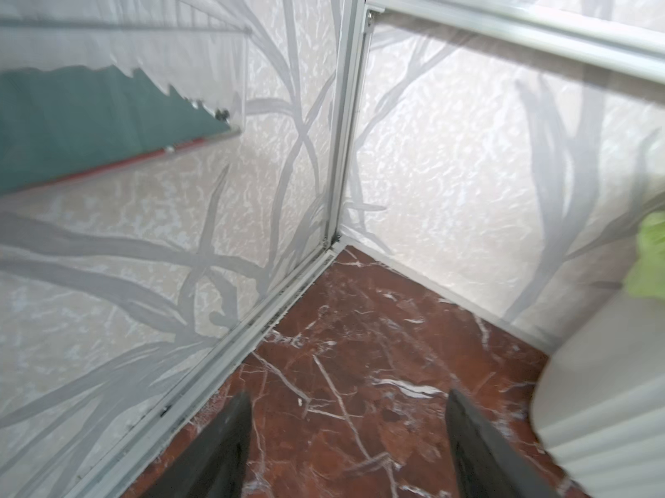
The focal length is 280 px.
camera-to-spot at 184,402 distance - 372 mm
bin (x, y) - 641,410
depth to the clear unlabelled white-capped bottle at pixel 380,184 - no clear unlabelled white-capped bottle in this image
red-brown marble floor position in the image - 360,345
